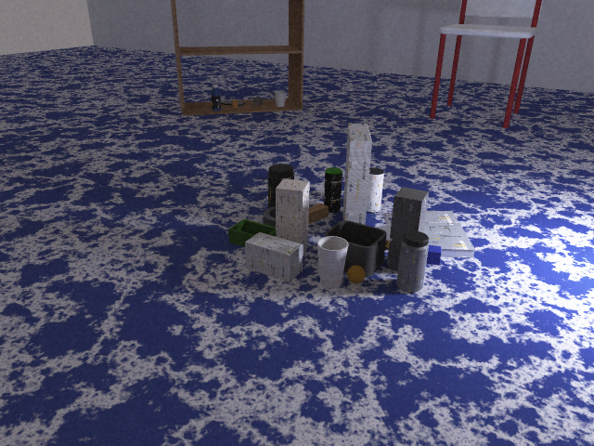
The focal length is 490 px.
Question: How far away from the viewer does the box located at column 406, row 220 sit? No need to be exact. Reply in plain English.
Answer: 1.2 m or so.

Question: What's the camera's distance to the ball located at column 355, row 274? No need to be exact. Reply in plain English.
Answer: Close to 1.1 m.

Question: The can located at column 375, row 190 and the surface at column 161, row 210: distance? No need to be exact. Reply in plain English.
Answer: About 0.7 m apart.

